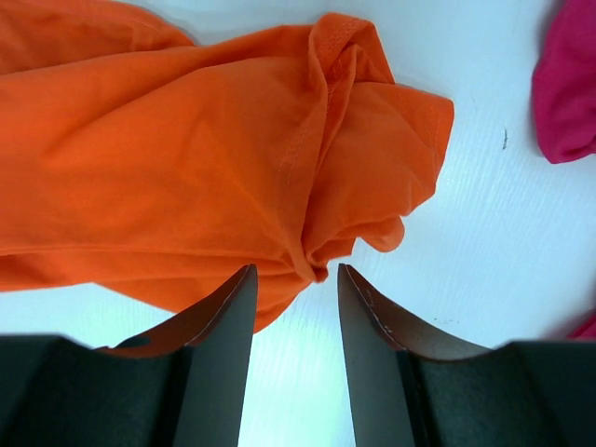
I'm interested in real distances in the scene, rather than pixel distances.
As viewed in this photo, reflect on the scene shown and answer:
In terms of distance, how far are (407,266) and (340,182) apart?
0.400ft

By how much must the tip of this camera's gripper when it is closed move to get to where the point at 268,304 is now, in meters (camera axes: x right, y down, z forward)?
(-0.020, 0.037, 0.107)

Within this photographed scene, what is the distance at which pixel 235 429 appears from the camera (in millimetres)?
101

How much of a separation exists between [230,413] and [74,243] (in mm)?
203

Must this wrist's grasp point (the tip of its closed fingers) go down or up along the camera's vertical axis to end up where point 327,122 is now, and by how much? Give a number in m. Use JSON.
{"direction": "up", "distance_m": 0.074}

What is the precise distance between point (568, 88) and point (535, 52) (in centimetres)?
2.9

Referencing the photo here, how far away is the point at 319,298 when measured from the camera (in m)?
0.291

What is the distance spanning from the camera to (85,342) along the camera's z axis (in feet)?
1.043

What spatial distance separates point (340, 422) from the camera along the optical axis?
338 mm

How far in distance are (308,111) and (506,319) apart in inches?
9.10

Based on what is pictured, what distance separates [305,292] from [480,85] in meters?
0.191

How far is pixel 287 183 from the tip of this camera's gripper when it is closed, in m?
0.061

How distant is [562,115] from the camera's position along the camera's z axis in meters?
0.222

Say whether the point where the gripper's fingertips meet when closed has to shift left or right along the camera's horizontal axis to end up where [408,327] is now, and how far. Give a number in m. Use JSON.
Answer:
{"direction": "right", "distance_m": 0.026}

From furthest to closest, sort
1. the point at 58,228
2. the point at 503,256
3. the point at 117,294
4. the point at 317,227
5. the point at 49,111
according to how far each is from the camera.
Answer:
the point at 117,294, the point at 503,256, the point at 58,228, the point at 49,111, the point at 317,227

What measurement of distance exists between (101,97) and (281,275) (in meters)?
0.156

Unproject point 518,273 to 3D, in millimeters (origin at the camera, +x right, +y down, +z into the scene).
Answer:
(167, 34, 276)

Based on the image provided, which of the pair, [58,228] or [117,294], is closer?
[58,228]

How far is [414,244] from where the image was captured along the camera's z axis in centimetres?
27.1

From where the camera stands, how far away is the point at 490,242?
268mm

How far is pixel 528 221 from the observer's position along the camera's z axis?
0.855 feet

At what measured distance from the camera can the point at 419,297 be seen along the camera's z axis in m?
0.287

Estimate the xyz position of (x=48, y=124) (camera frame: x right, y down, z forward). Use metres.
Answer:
(-0.154, -0.064, 0.221)

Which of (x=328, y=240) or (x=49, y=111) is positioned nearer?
(x=328, y=240)

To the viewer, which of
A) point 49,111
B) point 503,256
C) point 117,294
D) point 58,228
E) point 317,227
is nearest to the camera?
point 317,227

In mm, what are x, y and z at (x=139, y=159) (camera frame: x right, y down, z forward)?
(-101, -44, 229)

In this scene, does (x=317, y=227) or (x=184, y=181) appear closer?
(x=317, y=227)
